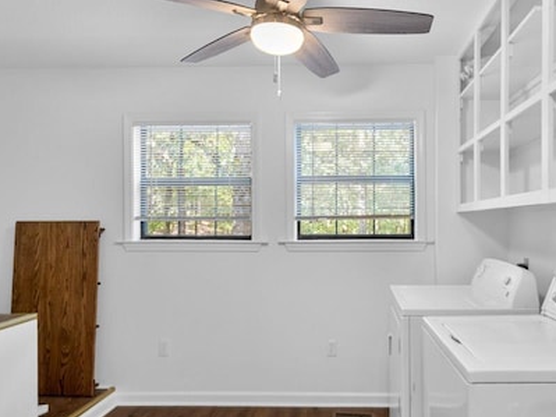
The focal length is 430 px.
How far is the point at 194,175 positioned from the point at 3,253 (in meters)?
1.51

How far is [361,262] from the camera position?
303 cm

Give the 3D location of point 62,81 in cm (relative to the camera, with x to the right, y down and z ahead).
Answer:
(-155, -91, 340)

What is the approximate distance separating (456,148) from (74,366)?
119 inches

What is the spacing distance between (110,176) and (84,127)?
16.1 inches

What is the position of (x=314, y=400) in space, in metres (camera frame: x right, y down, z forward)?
(0.27, 1.38, 2.99)

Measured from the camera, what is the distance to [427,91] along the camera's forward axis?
9.85ft

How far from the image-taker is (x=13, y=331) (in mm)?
2329

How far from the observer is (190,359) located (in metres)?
3.16

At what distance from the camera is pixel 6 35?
2856 millimetres

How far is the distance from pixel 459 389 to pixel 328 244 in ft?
6.24

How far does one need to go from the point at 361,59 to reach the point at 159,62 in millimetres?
1414

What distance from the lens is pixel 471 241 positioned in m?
2.77

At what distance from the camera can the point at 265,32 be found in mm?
1769

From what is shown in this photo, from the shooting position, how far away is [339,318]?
3.02 meters

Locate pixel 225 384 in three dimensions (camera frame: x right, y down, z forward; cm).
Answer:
(-37, 128, 311)

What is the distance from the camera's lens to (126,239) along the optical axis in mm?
3260

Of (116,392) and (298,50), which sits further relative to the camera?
(116,392)

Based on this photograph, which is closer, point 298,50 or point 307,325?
point 298,50

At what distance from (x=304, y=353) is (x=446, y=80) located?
2.15 m

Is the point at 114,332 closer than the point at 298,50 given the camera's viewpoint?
No
